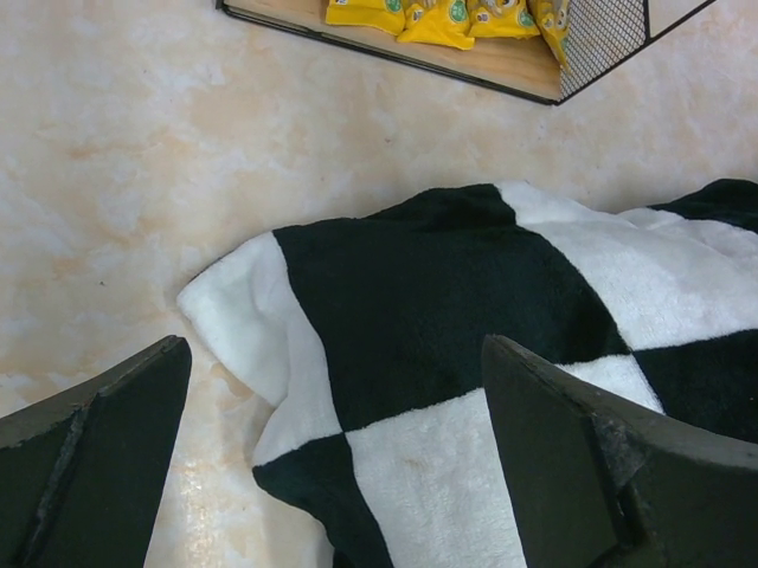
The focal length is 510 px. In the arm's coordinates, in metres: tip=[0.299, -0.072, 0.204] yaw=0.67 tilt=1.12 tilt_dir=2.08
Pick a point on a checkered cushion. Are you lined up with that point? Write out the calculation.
Checkered cushion: pixel (667, 296)
Going straight down, the gripper lands at: (241, 378)
Gap right in the image ≈ 0.196 m
Gap up in the image ≈ 0.039 m
Image right, in the arm's axes = (cos(yaw), sin(yaw)) = (cos(0.67), sin(0.67)) = (0.784, 0.621)
Image up, in the arm's axes = (-sin(yaw), cos(yaw)) = (-0.621, 0.784)
Move = gap right × image right + gap up × image up = 0.196 × (0.784, 0.621) + 0.039 × (-0.621, 0.784) = (0.129, 0.152) m
Target = tip + move = (0.299, -0.072) + (0.129, 0.152) = (0.428, 0.080) m
Length of the move = √(0.129² + 0.152²) = 0.199 m
Lined up (within 0.02 m)? 0.199 ≥ 0.02, so no
